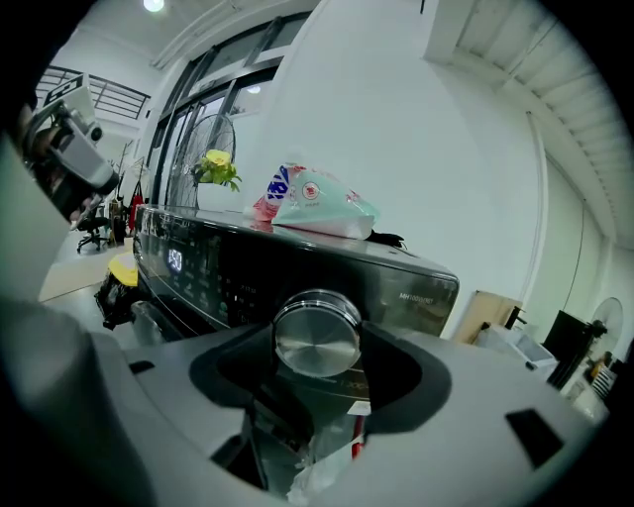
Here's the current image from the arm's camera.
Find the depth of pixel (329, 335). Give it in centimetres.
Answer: Roughly 8.7 centimetres
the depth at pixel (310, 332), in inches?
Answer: Roughly 3.5 inches
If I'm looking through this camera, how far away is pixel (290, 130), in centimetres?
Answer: Roughly 85.2 centimetres
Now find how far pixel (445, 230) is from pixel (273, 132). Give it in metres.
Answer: Roughly 1.288 metres
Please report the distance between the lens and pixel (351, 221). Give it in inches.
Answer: Roughly 8.6 inches
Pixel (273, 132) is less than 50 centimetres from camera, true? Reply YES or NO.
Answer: NO
